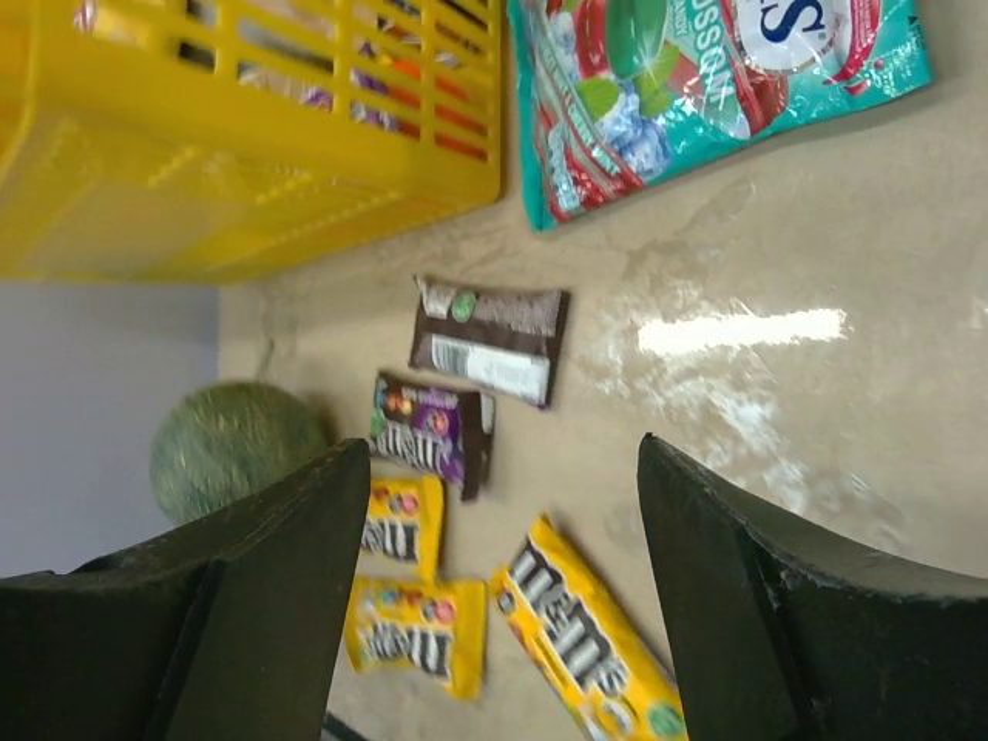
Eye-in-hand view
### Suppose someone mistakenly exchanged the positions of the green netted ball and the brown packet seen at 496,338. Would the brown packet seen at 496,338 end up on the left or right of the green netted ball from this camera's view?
left

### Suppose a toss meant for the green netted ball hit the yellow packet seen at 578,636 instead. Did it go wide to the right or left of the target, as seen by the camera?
right

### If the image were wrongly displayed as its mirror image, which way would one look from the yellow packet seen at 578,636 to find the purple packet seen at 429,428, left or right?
right

